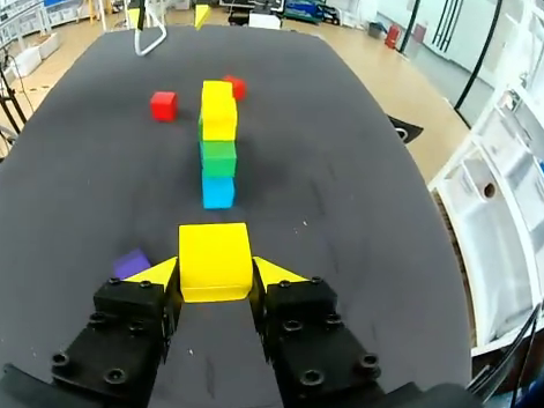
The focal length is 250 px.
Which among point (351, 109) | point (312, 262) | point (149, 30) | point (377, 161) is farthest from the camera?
point (149, 30)

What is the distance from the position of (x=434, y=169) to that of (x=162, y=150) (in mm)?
1922

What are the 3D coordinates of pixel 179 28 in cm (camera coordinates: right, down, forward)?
(-23.2, -47.4, 49.9)

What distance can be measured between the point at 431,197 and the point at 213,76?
1.372ft

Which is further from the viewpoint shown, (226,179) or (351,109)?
(351,109)

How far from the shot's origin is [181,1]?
2522mm

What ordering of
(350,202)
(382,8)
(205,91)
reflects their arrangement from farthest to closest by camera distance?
(382,8)
(350,202)
(205,91)

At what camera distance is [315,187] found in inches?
11.34

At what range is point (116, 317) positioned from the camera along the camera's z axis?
0.062m

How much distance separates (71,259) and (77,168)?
0.124 metres

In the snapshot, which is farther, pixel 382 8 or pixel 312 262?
pixel 382 8

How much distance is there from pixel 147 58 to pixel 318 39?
48.0cm

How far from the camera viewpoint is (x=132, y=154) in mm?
260

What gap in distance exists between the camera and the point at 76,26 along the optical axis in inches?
82.76

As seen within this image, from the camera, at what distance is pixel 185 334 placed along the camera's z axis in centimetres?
17.6

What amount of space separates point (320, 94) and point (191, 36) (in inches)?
14.07

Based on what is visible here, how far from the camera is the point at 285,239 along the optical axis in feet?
0.802

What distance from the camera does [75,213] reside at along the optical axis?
0.664 feet

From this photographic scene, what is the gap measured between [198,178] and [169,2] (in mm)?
3834

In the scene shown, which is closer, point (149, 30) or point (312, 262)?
point (312, 262)

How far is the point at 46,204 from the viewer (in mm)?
195

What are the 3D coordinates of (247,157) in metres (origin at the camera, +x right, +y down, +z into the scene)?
(-0.029, -0.056, 0.292)

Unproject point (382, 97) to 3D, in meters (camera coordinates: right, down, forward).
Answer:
(1.077, -0.927, 1.956)
